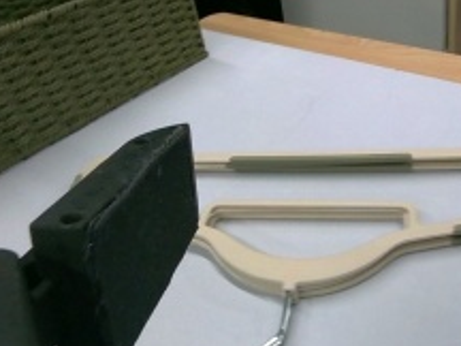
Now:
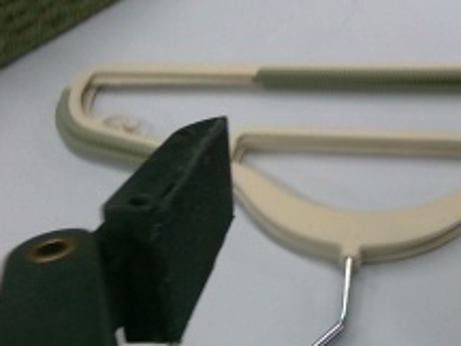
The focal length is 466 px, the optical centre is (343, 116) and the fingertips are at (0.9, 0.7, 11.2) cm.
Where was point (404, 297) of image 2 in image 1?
[329, 321]
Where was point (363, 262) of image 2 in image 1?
[300, 296]
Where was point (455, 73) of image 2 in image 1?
[378, 157]
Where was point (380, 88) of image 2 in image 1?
[323, 170]
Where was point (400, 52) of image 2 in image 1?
[340, 143]
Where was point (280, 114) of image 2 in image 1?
[246, 191]
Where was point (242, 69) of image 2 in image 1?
[218, 157]
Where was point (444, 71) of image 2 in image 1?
[370, 156]
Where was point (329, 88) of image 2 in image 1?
[285, 171]
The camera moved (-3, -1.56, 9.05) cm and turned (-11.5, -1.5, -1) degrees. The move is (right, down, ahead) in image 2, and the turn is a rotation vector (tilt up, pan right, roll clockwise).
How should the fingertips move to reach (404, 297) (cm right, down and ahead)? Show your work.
Match in image 1: (329, 321)
Lens distortion: small
With the camera's turn undone = (329, 321) rotated by (11.5, 1.5, 1) degrees = (339, 217)
Disparity in y = 217 - 297 = -80 px
Pixels from centre = 217 - 116 = 101 px
Depth = (focal length * move down - pixels from centre * move ahead) / disparity = (466 * (-1.56) - 101 * 9.05) / (-80) = (-726.96 - 914.05) / (-80) = -1641.01 / (-80) = 20.5 cm
Right of the camera = (x - centre x) * depth / focal length = (404 - 343) * 20.5 / 466 = 2.7 cm
Down from the camera = (y - centre y) * depth / focal length = (297 - 116) * 20.5 / 466 = 8.0 cm
Offset = (right, down, depth) - fingertips = (2.7, 8.0, 20.5) - (0.9, 0.7, 11.2) = (1.8, 7.3, 9.3) cm
Between the fingers? no
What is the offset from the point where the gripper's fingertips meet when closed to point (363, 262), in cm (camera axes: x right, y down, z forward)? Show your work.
Match in image 1: (300, 296)
Lens distortion: small
With the camera's turn undone = (300, 296) rotated by (11.5, 1.5, 1) degrees = (312, 194)
Disparity in y = 194 - 262 = -68 px
Pixels from centre = 194 - 116 = 78 px
Depth = (focal length * move down - pixels from centre * move ahead) / disparity = (466 * (-1.56) - 78 * 9.05) / (-68) = (-726.96 - 705.9) / (-68) = -1432.86 / (-68) = 21.1 cm
Right of the camera = (x - centre x) * depth / focal length = (363 - 343) * 21.1 / 466 = 0.9 cm
Down from the camera = (y - centre y) * depth / focal length = (262 - 116) * 21.1 / 466 = 6.6 cm
Offset = (right, down, depth) - fingertips = (0.9, 6.6, 21.1) - (0.9, 0.7, 11.2) = (0.0, 5.9, 9.9) cm
Between the fingers? no
